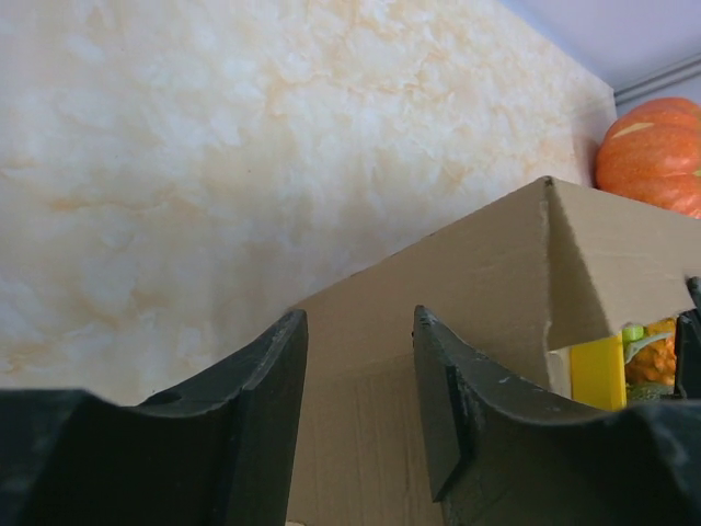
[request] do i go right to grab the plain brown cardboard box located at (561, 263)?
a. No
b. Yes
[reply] b.
